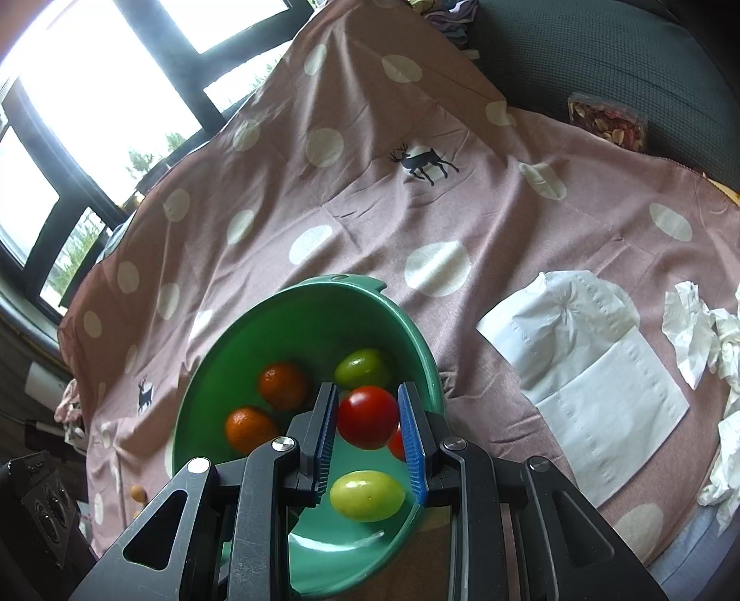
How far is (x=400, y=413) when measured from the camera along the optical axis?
0.109 meters

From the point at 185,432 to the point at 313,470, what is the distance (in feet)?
0.573

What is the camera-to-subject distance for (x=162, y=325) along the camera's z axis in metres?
0.427

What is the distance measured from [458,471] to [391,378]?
0.414 ft

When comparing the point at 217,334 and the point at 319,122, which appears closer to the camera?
the point at 217,334

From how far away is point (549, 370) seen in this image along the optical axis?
161 mm

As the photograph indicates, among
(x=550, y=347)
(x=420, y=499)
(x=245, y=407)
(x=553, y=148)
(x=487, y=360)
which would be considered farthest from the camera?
(x=553, y=148)

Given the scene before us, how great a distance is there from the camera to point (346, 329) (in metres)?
0.206

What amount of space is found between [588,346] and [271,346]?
0.800ft

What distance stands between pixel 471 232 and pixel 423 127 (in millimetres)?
215

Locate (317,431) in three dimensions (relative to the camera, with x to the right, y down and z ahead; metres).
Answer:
(-0.017, 0.037, 0.085)

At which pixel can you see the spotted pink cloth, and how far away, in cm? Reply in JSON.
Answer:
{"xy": [370, 208], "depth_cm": 35.5}

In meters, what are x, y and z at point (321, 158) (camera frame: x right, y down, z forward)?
(-0.076, -0.254, 0.404)

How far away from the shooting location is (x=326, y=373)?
22.9 centimetres

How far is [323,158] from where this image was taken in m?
0.402

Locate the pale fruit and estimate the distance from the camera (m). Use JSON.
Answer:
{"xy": [367, 496], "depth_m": 0.138}

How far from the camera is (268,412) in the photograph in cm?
22.8

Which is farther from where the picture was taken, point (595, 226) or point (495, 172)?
point (495, 172)

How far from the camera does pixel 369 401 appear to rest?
11.4cm
